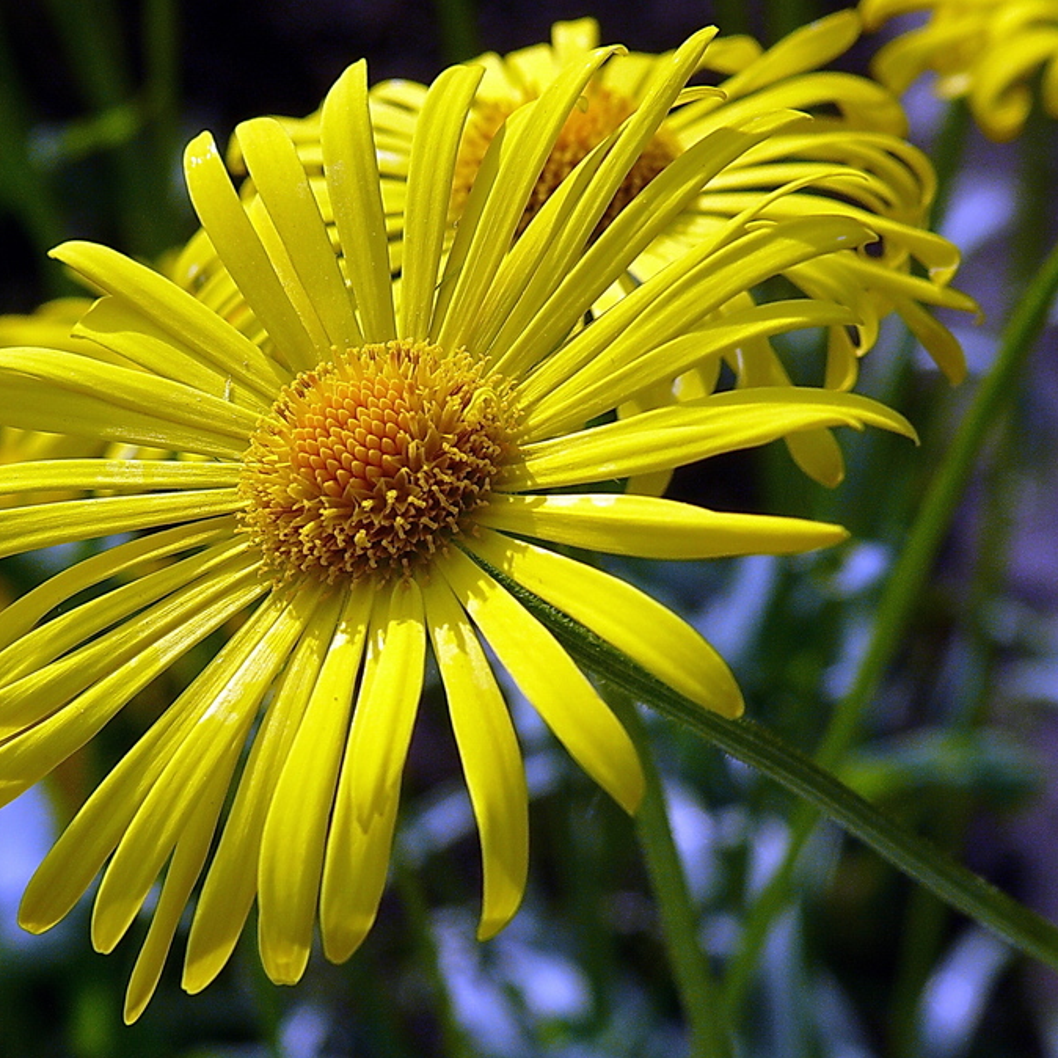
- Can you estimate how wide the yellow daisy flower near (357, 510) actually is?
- Approximately 6.3 centimeters.
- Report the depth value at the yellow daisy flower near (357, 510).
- Approximately 11.2 centimeters.
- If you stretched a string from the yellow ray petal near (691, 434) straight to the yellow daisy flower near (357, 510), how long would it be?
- Approximately 2.2 centimeters.
